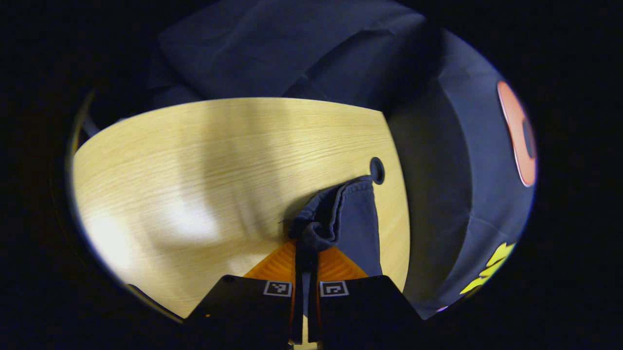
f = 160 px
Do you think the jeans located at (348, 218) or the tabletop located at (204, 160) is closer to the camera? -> tabletop
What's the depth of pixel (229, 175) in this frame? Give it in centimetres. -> 13.5
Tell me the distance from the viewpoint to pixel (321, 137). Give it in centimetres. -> 21.4
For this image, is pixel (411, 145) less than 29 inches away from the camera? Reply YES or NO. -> YES
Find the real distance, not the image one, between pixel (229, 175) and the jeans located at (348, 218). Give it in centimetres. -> 16.1
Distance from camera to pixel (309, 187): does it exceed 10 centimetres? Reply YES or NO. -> YES
